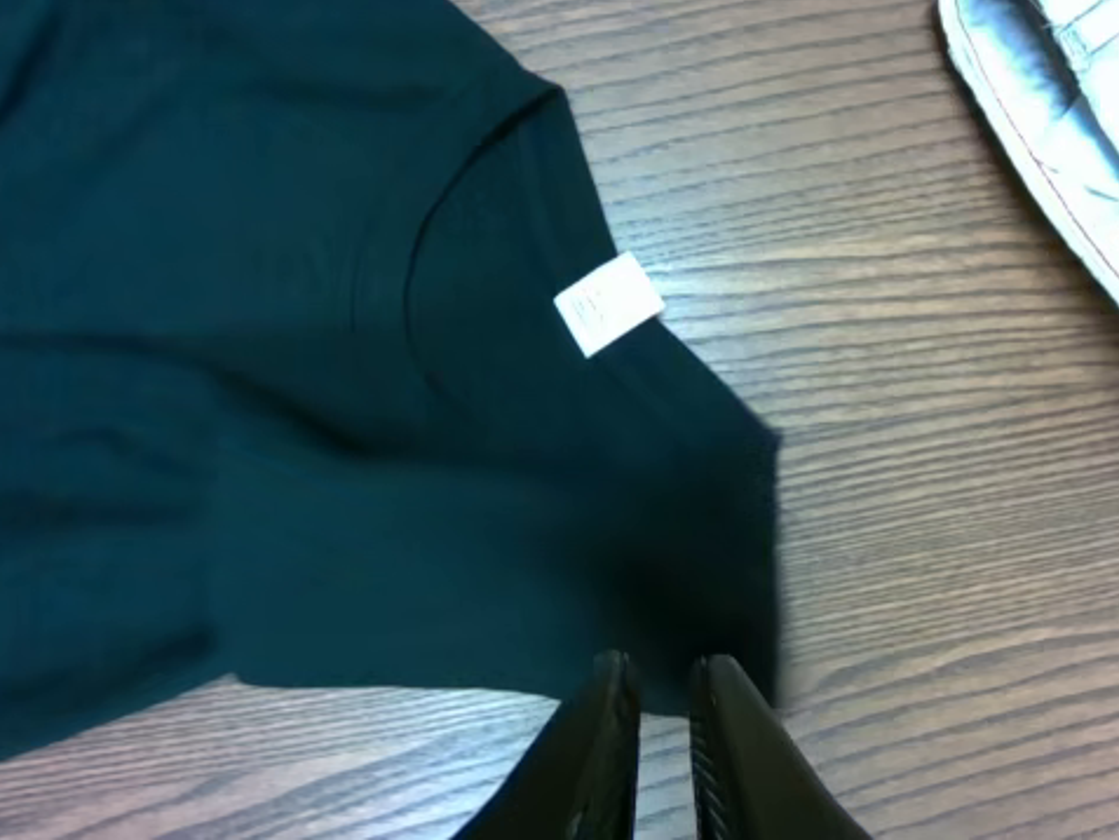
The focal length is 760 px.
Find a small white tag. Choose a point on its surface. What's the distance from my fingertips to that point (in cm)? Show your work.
Where the fingertips would meet: at (660, 694), depth ~ 9.5 cm
Small white tag: at (608, 301), depth ~ 29.8 cm
Ahead = object depth - fingertip depth = 29.8 - 9.5 = 20.3 cm
Right of the fingertips ~ -2.1 cm
Down from the fingertips ~ -7.9 cm
Straight-line distance = sqrt(ahead**2 + right**2 + down**2) = sqrt(20.3**2 + (-2.1)**2 + (-7.9)**2) = 21.9 cm
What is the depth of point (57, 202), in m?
0.282
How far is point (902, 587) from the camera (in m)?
0.298
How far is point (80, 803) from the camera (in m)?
0.269
